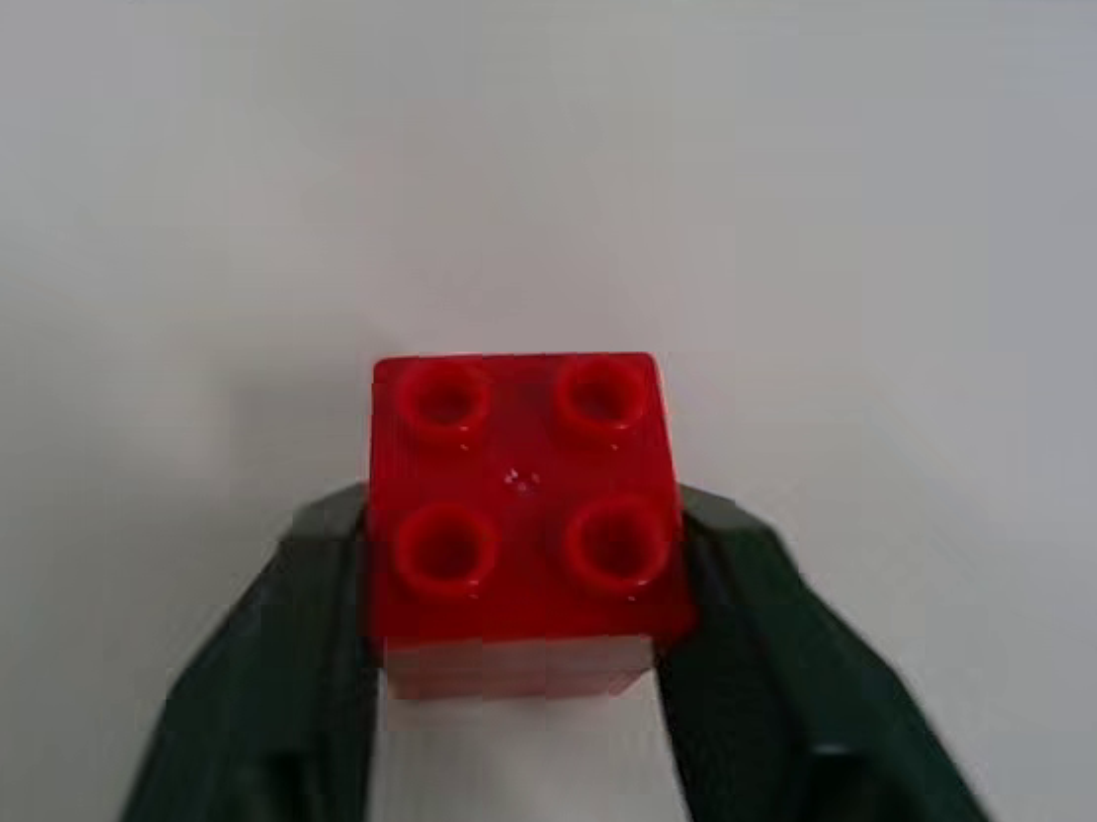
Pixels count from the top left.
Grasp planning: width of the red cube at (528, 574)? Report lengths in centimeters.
About 3.2 centimeters.
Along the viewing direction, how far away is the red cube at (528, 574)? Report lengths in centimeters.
Looks like 7.7 centimeters.
